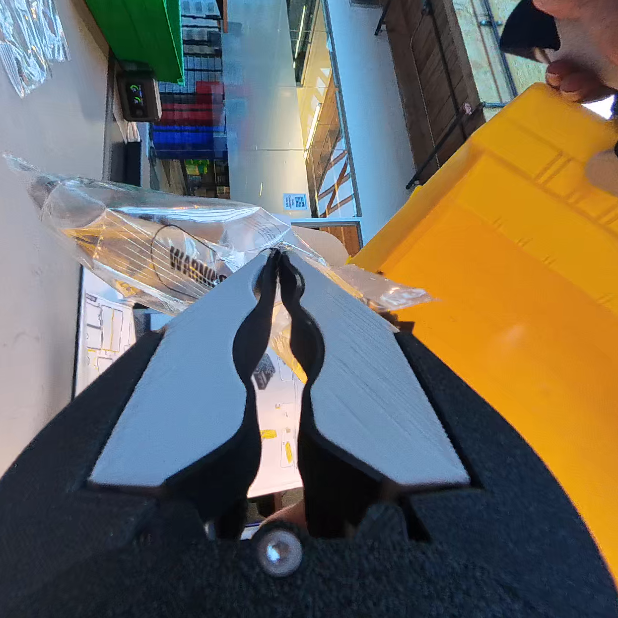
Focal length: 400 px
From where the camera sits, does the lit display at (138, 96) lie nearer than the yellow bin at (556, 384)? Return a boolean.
False

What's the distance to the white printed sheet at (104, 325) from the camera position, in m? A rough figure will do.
Along the camera's viewing axis, the white printed sheet at (104, 325) is 0.47 m out.

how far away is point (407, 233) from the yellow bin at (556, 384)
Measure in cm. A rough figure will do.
From the yellow bin at (556, 384) to point (407, 233) it is 14 cm.

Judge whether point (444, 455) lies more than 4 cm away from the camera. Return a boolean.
True

